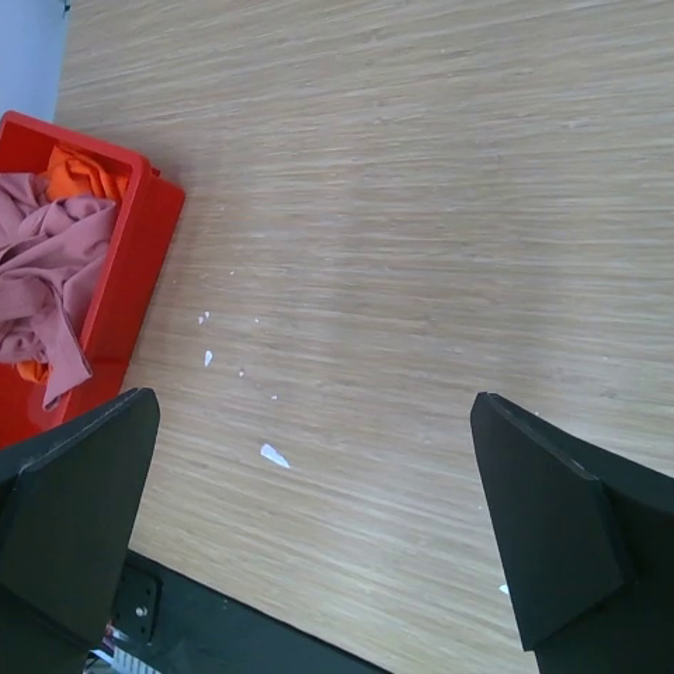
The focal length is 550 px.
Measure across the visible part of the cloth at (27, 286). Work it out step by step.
Physical size ~ 22.5 cm
Opposite edges: (16, 363), (44, 180)
Size in the image = sqrt((44 - 16)**2 + (363 - 180)**2) = 185 px
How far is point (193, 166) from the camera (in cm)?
59.8
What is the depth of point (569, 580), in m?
0.092
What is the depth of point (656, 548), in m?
0.068
